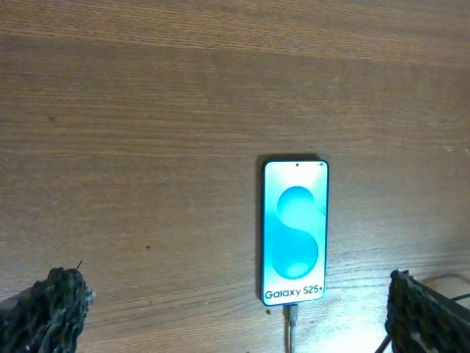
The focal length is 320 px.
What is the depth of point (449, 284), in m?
0.424
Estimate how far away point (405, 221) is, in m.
0.394
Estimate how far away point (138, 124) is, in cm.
29.8
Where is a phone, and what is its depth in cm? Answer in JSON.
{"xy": [296, 179], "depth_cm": 33.7}
